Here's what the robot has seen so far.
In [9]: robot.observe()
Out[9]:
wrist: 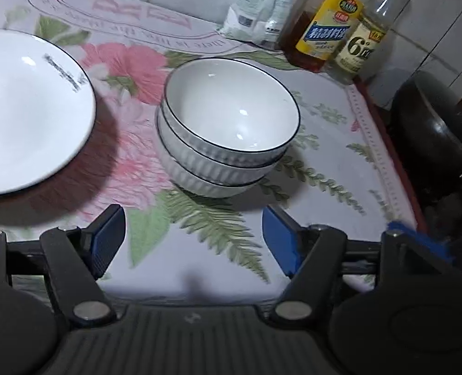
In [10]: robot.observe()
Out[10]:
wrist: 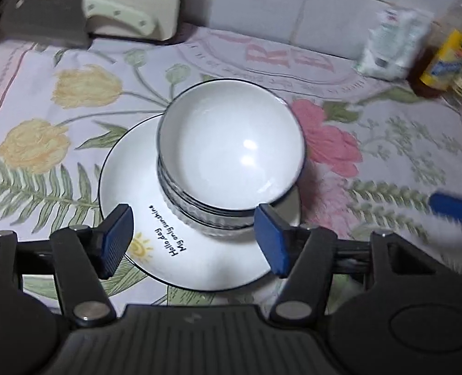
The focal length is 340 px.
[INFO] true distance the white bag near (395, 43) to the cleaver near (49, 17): 55 cm
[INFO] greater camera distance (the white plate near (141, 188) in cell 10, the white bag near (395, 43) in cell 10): The white bag
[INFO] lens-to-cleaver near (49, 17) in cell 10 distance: 40 cm
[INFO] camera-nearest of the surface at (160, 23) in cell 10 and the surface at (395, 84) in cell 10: The surface at (160, 23) in cell 10
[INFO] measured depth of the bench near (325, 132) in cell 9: 50 cm
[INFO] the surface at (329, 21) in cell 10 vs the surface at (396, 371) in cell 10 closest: The surface at (396, 371) in cell 10
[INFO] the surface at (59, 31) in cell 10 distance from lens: 42 cm
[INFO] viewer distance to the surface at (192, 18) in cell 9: 52 cm
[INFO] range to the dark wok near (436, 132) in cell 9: 52 cm
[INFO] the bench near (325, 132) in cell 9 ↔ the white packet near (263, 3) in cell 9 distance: 22 cm
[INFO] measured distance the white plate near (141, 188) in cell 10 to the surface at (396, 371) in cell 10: 32 cm
